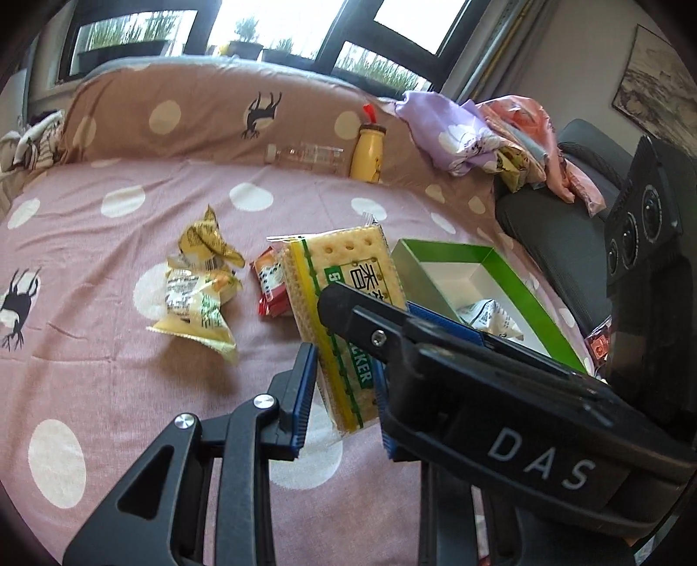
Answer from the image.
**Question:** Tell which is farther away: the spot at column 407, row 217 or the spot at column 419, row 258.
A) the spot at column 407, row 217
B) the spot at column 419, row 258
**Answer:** A)

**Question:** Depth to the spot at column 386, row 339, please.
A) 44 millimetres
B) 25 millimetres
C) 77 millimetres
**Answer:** C)

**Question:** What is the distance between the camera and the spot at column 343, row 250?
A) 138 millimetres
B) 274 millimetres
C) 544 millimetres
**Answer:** A)

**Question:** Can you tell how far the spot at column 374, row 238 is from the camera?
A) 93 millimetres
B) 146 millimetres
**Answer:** B)

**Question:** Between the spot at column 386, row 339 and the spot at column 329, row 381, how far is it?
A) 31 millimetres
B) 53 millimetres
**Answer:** B)

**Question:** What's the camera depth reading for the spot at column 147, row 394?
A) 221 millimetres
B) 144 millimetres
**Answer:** B)

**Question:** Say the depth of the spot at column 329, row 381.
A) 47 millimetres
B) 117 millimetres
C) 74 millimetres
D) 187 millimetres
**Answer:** B)

